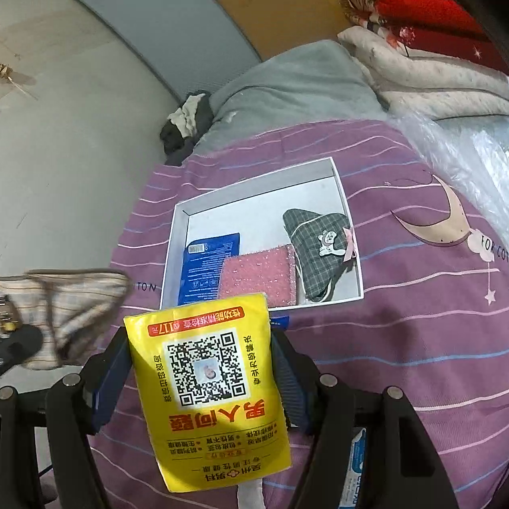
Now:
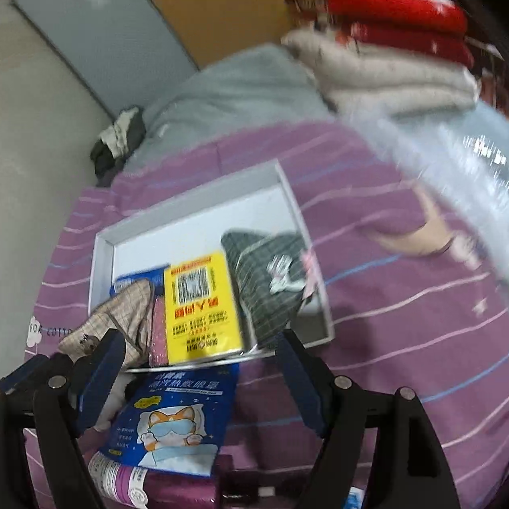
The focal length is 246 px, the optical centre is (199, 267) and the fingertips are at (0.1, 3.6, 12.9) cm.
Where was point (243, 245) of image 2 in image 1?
[301, 219]
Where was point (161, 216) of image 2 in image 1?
[233, 194]
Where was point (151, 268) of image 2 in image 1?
[222, 235]
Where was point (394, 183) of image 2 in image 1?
[426, 182]
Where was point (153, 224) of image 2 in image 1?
[225, 200]
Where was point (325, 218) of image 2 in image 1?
[365, 206]
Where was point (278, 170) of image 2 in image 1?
[332, 163]
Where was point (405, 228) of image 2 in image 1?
[430, 221]
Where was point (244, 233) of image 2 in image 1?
[302, 211]
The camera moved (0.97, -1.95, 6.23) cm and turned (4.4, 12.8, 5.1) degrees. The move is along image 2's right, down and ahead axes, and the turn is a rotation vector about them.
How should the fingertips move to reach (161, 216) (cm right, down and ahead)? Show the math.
In image 1: (233, 194)
Lens distortion: too large to triangulate
Depth by eye ≈ 31.2 cm
Right of the camera ≈ -4.9 cm
Down from the camera ≈ -6.6 cm
From the fingertips = (right, down, depth) − fingertips = (-4.9, -6.6, 31.2) − (0.1, 3.6, 12.9) = (-5.0, -10.2, 18.3) cm
If I closed now, would that point be between the fingertips? no
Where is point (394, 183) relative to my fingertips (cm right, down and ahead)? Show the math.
In image 1: (426, 182)
Lens distortion: too large to triangulate
Depth by eye ≈ 18.9 cm
Right of the camera ≈ 20.7 cm
Down from the camera ≈ -8.9 cm
From the fingertips = (right, down, depth) − fingertips = (20.7, -8.9, 18.9) − (0.1, 3.6, 12.9) = (20.6, -12.5, 6.0) cm
If I closed now, would that point be between the fingertips? no
